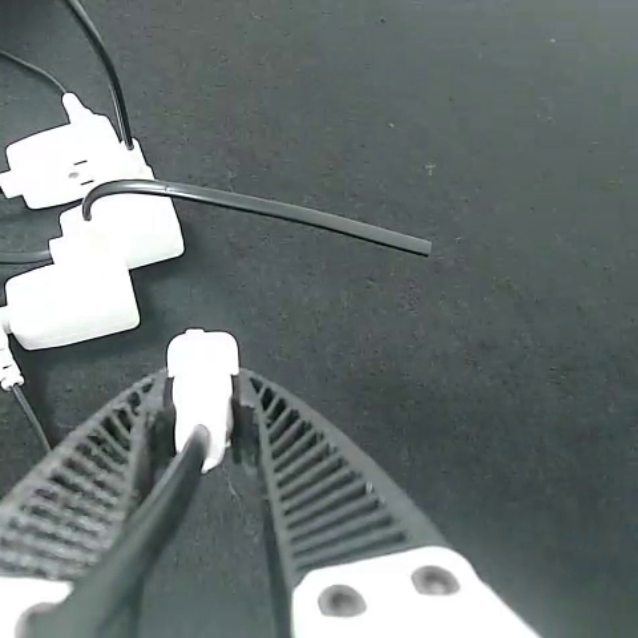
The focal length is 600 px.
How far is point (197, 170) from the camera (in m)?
0.294
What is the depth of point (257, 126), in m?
0.310
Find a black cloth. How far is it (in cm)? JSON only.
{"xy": [504, 371], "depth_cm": 24.0}
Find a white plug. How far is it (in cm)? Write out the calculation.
Location: (61, 162)
Edge pixels: (28, 206), (112, 127)
Span in pixels = √((112 − 28)² + (206 − 127)²) = 115 px
Real span ≈ 5.3 cm
Depth = focal length × real span ÷ span in pixels = 600 × 5.3 ÷ 115 = 27.7 cm
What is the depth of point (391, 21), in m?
0.354
